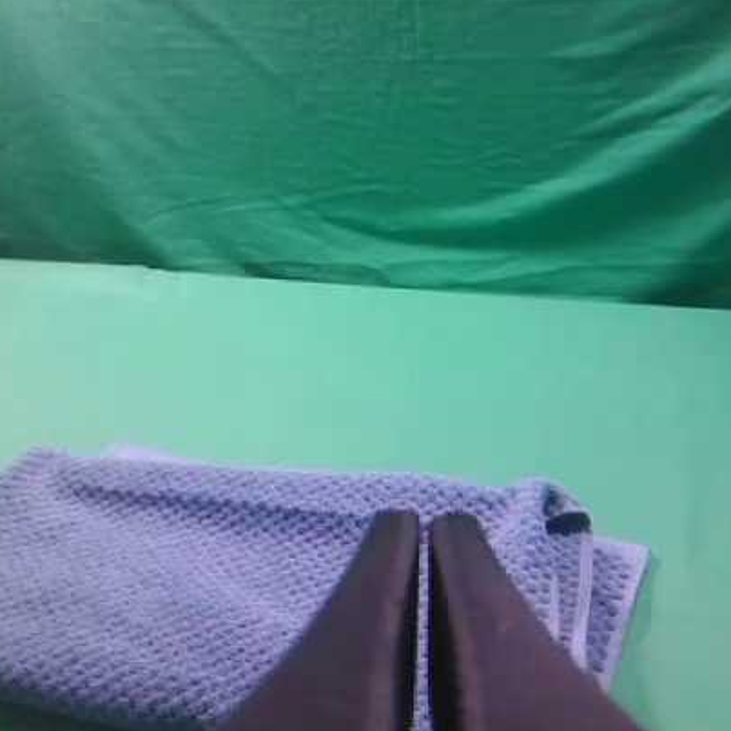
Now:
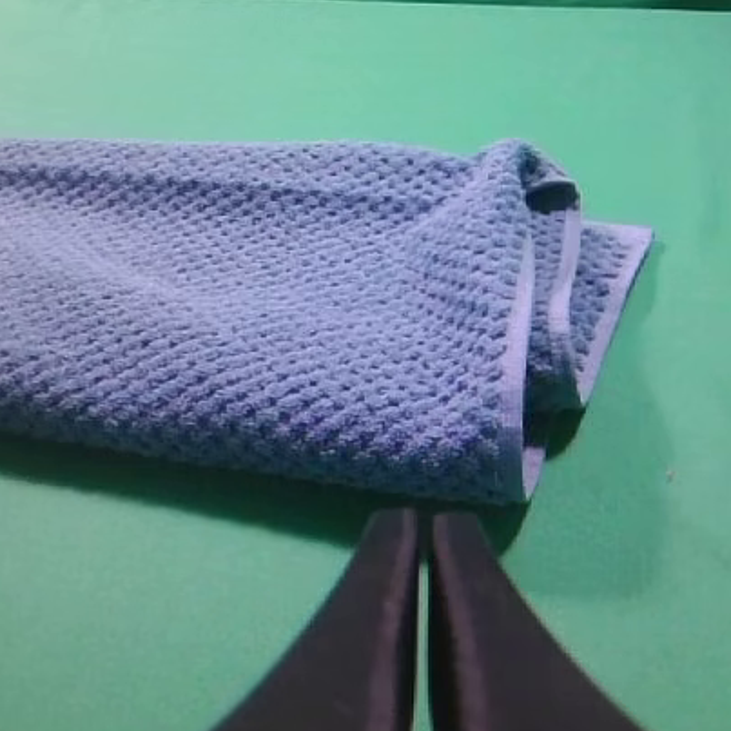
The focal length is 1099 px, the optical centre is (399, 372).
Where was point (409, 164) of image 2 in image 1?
[459, 497]
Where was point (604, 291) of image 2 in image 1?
[614, 612]
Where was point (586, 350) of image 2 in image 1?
[601, 668]
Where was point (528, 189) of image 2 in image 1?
[551, 518]
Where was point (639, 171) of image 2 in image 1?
[637, 486]
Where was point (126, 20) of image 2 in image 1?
[215, 314]
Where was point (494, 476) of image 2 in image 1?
out of view
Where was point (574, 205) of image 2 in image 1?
[587, 529]
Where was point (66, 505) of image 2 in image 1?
out of view
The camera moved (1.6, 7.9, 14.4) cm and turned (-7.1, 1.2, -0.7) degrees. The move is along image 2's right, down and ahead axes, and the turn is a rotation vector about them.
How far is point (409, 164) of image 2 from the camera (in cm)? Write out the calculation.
Match in image 1: (459, 497)
Lens distortion: small
With the camera's turn undone = (459, 497) rotated by (7.1, -1.2, 0.7) degrees = (435, 361)
Disparity in y = 361 - 164 = 197 px
Pixels from centre = 361 - 372 = -11 px
Depth = (focal length · move down - pixels from centre · move ahead) / disparity = (1099 · 7.9 - (-11) · 14.4) / 197 = (8682.1 - (-158.4)) / 197 = 8840.5 / 197 = 44.9 cm
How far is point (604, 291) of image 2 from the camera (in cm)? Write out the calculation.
Match in image 1: (614, 612)
Lens distortion: small
With the camera's turn undone = (614, 612) rotated by (7.1, -1.2, 0.7) degrees = (584, 474)
Disparity in y = 474 - 291 = 183 px
Pixels from centre = 474 - 372 = 102 px
Depth = (focal length · move down - pixels from centre · move ahead) / disparity = (1099 · 7.9 - 102 · 14.4) / 183 = (8682.1 - 1468.8) / 183 = 7213.3 / 183 = 39.4 cm
